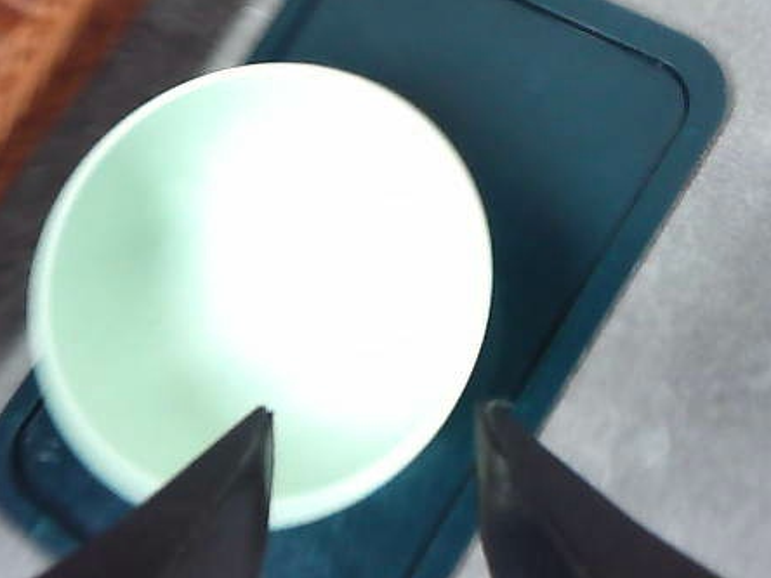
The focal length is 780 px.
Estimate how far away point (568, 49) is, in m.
0.28
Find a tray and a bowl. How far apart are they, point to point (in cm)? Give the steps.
Tray: pixel (582, 111), depth ≈ 27.8 cm
Bowl: pixel (270, 242), depth ≈ 27.3 cm
Gap across the image ≈ 11.9 cm
Depth gap = 27.8 - 27.3 = 0.5 cm
Total distance = √(gap across the image² + depth gap²) = √(11.9² + 0.5²) = 11.9 cm
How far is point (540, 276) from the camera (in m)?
0.27
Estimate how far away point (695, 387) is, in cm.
25.3
